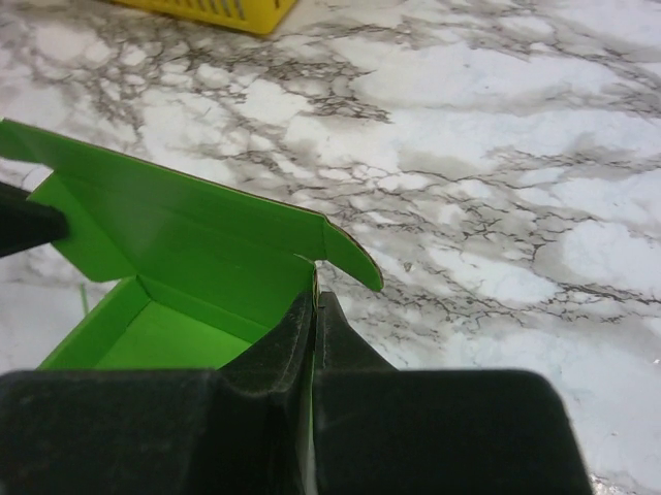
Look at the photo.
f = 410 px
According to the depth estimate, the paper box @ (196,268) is 17.0cm from the camera.
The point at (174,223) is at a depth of 14.8cm.
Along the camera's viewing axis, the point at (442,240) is 25.5cm out.
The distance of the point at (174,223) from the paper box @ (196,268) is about 2.8cm.
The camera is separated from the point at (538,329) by 22.4cm.
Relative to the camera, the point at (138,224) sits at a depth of 16.2cm.
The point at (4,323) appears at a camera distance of 27.1cm.
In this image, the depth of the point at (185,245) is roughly 15.7cm.
